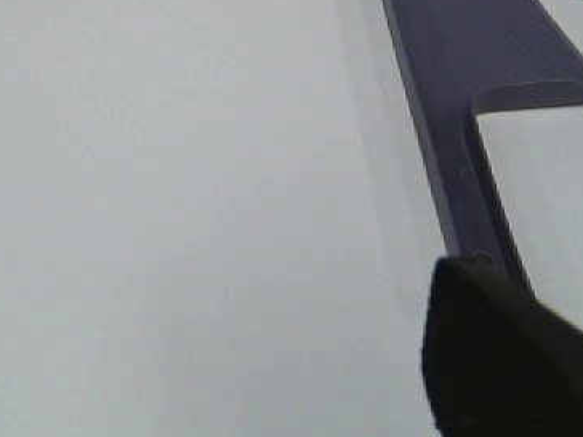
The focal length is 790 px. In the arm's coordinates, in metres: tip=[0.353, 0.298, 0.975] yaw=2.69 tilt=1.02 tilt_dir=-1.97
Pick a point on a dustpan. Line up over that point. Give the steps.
Dustpan: pixel (473, 34)
Spot straight below the gripper: below the picture
Error right in the picture ≈ 0.169 m
Error up in the picture ≈ 0.299 m
Picture right, in the arm's axes = (cos(yaw), sin(yaw)) = (cos(2.69), sin(2.69)) = (-0.900, 0.436)
Picture up, in the arm's axes = (-sin(yaw), cos(yaw)) = (-0.436, -0.900)
Move = error right · picture right + error up · picture up = 0.169 · (-0.900, 0.436) + 0.299 · (-0.436, -0.900) = (-0.282, -0.195) m
Target = tip + move = (0.353, 0.298) + (-0.282, -0.195) = (0.071, 0.103) m
Length of the move = √((-0.282)² + (-0.195)²) = 0.343 m
Lined up already (within 0.02 m)? 0.343 ≥ 0.02, so no
